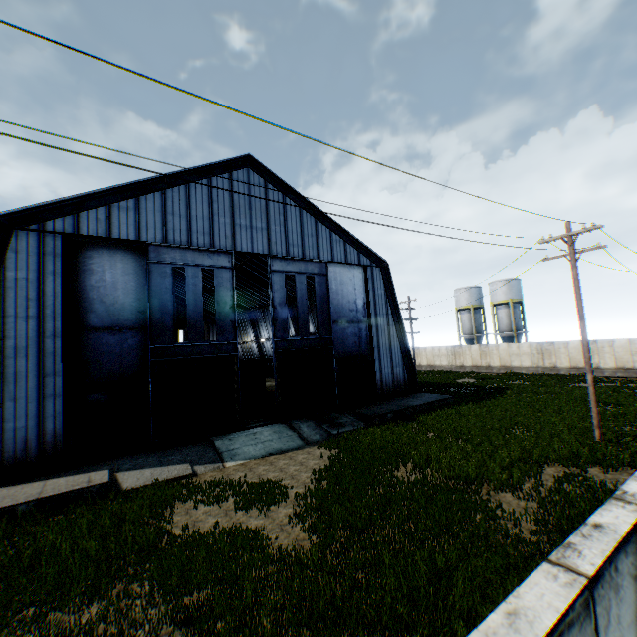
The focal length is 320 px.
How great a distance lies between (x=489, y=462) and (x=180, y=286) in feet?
164

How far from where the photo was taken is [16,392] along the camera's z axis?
44.1 ft

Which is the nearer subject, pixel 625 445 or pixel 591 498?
pixel 591 498

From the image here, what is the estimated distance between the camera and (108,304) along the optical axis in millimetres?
16016

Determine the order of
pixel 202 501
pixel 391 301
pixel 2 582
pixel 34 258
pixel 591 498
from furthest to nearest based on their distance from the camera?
pixel 391 301 > pixel 34 258 > pixel 202 501 > pixel 591 498 > pixel 2 582

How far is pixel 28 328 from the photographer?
13.9m

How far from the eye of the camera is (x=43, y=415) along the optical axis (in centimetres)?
1383

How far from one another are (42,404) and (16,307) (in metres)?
4.36

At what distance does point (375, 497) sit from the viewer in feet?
33.1

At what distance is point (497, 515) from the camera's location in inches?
348

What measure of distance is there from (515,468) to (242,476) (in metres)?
10.4

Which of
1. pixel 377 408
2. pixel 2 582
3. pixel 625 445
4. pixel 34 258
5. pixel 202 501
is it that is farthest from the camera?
pixel 377 408

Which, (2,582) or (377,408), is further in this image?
(377,408)

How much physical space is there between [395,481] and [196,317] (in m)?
12.8

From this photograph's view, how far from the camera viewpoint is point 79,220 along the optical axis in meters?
15.3

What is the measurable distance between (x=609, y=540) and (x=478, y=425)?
55.2ft

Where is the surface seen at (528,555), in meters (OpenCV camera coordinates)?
(4.59, 5.20, 6.97)

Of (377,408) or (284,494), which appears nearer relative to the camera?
(284,494)

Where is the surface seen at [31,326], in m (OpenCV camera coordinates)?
(-12.56, 0.37, 13.93)

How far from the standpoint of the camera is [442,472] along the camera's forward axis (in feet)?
39.0

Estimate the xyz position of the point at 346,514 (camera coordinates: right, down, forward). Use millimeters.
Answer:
(810, 5584, 9094)

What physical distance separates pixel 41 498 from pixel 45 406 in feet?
14.5

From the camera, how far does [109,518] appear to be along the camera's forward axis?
386 inches
